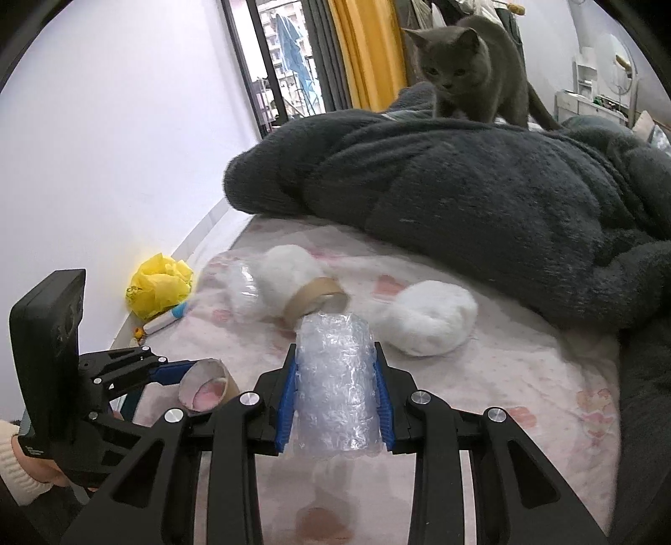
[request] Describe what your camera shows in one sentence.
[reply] A black gripper holds a bundle of clear bubble wrap above a bed with a pale patterned sheet, where white bundles and rolls of tape lie near a heaped dark grey blanket with a grey cat standing on it.
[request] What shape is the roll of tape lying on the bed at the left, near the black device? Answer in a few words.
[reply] A ring with a hollow centre
[request] Which is at less depth: the spot at (x=379, y=394) or the spot at (x=149, y=408)?
[reply] the spot at (x=379, y=394)
[request] How far back from the lens is the spot at (x=144, y=399) (centimetres)?
[reply] 18.9 centimetres
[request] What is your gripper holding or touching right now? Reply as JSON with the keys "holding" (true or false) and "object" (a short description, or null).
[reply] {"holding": true, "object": "bundle of clear bubble wrap"}
[request] Is the camera closer to the heaped dark grey blanket at pixel (x=482, y=189) than to the yellow bag at pixel (x=157, y=285)? Reply YES or NO.
[reply] YES
[request] distance from the yellow bag at pixel (x=157, y=285) to the heaped dark grey blanket at pixel (x=482, y=189) (centimetres)?
[reply] 110.7 centimetres
